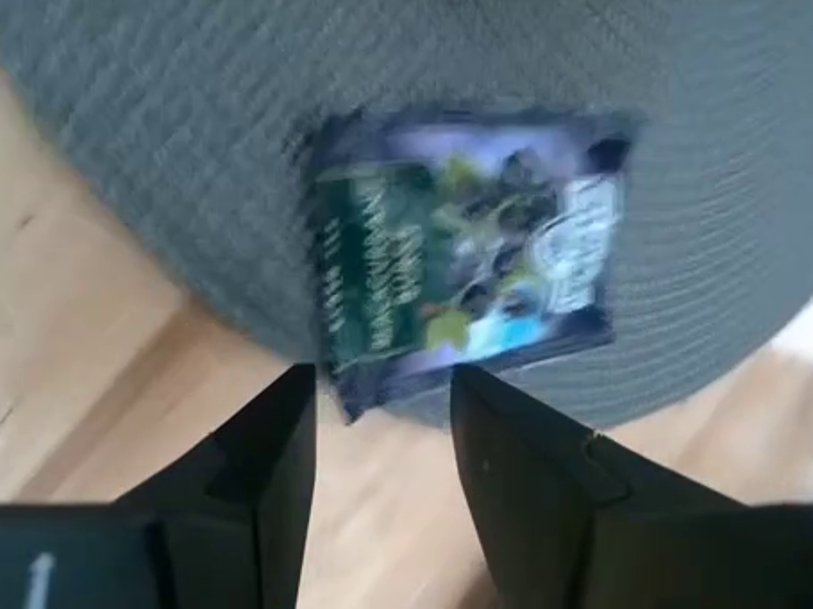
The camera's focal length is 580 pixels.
the dark blue sachet @ column 463, row 258 left or right of hand ... right
the dark blue sachet @ column 463, row 258 distance along gripper axis (centimeters) ... 2.1
